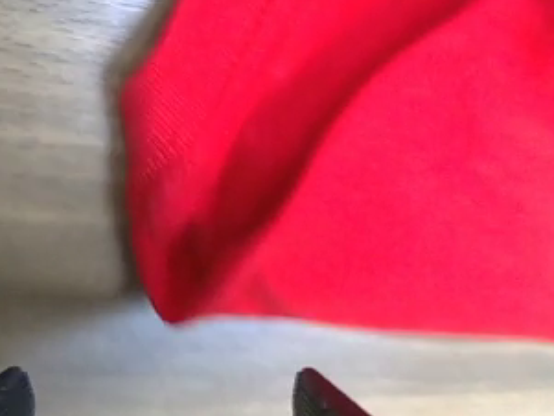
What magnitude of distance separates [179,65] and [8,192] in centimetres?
4.3

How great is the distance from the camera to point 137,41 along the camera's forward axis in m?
0.15

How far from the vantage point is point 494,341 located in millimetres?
225

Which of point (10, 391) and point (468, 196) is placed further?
point (468, 196)

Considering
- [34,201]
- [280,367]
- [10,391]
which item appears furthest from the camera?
[280,367]

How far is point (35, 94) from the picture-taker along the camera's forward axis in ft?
0.46

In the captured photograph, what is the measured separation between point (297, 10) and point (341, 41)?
0.044 ft

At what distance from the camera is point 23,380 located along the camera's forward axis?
13.5 cm

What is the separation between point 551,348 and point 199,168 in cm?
14.3

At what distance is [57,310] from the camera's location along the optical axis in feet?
0.51

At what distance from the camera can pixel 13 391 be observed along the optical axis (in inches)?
4.98

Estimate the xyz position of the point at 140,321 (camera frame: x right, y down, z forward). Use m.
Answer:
(-0.032, 0.026, 0.165)

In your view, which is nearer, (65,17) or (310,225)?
(65,17)

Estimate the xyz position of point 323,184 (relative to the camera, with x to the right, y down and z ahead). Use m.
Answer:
(0.010, -0.005, 0.173)

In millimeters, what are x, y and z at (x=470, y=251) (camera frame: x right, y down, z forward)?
(52, 12, 204)

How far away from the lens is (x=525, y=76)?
19.2 centimetres

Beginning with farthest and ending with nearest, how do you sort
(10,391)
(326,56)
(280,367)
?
1. (280,367)
2. (326,56)
3. (10,391)

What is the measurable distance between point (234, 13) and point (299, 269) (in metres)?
0.06

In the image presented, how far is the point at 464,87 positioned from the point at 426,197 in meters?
0.03

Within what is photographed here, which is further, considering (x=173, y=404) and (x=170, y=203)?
(x=173, y=404)

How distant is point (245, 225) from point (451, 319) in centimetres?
7.9

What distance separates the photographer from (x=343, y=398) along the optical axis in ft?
0.40

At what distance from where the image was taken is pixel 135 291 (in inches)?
6.37
